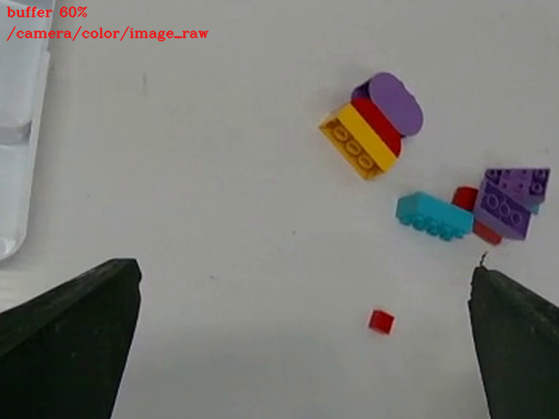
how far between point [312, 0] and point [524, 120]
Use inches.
11
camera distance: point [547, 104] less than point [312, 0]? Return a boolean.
false
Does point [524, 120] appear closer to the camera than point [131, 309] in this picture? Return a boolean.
false
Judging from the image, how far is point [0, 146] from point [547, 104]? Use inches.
22
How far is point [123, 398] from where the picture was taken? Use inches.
16
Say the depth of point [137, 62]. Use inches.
18
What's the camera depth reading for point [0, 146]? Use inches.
16
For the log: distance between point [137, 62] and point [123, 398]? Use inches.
9
